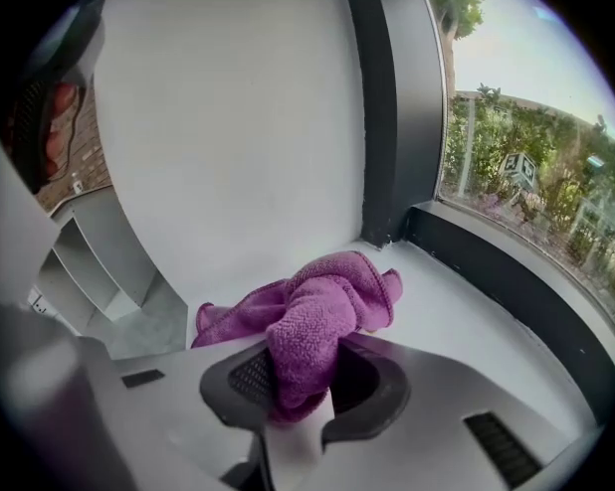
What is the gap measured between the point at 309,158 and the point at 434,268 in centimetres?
18.8

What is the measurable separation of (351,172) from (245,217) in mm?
130

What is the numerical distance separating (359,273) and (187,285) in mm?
187

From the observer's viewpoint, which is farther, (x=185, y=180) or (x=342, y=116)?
(x=342, y=116)

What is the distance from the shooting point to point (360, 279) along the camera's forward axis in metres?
0.106

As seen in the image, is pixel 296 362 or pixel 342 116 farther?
pixel 342 116

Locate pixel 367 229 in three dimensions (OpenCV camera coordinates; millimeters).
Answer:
(84, -23, 201)

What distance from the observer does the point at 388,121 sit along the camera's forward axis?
0.115 metres

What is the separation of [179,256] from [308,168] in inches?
6.49

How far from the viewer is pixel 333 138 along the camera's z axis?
0.457 feet

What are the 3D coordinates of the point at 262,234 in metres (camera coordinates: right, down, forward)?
(-0.049, -0.013, 0.159)

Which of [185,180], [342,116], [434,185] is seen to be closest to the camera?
[185,180]

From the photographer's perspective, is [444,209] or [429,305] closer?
[429,305]

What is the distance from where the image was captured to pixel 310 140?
0.133 meters

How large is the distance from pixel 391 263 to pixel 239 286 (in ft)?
0.615

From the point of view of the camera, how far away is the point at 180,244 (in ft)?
0.419

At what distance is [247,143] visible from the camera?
4.53 inches

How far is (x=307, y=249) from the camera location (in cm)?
19.2

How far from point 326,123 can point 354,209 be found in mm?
107

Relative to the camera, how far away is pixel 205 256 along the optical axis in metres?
0.144

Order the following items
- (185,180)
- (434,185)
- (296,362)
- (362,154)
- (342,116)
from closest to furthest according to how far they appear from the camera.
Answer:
1. (296,362)
2. (185,180)
3. (342,116)
4. (362,154)
5. (434,185)

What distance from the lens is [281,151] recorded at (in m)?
0.129

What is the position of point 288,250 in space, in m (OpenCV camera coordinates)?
(-0.023, 0.007, 0.181)
